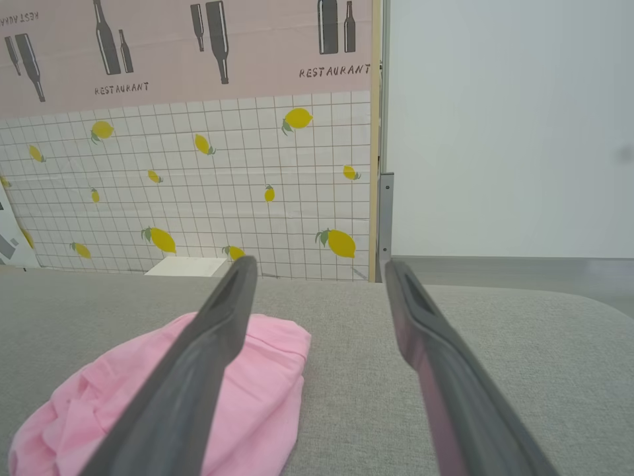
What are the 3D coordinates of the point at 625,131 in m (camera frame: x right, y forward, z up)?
(0.799, 0.834, 0.276)

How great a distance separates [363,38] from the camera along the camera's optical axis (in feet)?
2.455

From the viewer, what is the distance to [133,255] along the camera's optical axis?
1114mm

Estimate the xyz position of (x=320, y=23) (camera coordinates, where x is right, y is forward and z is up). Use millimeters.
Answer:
(10, 750, 497)

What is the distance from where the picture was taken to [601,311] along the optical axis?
40.0 centimetres

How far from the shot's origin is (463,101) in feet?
2.846

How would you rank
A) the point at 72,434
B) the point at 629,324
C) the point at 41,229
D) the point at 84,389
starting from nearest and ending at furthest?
the point at 72,434 < the point at 84,389 < the point at 629,324 < the point at 41,229

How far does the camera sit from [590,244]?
0.971 m

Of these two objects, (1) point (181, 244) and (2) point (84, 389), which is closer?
(2) point (84, 389)

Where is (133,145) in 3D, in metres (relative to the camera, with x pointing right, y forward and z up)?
(-0.537, 0.940, 0.272)

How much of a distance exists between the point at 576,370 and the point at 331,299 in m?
0.257

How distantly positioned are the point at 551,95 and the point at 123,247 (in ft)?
4.426

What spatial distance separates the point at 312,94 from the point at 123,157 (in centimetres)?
60.0

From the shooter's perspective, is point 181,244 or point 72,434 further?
point 181,244

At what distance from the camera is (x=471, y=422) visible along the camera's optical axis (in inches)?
2.37

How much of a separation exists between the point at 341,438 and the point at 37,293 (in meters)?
0.502

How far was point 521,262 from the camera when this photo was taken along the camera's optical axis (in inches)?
40.65

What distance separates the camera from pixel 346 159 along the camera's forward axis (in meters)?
0.859

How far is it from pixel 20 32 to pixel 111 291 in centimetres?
92.7

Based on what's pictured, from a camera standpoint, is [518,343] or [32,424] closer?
[32,424]

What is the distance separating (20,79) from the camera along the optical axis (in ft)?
2.981

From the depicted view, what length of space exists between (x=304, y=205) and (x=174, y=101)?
1.482 ft

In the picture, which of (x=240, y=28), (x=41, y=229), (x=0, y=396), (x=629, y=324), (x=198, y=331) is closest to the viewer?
(x=198, y=331)
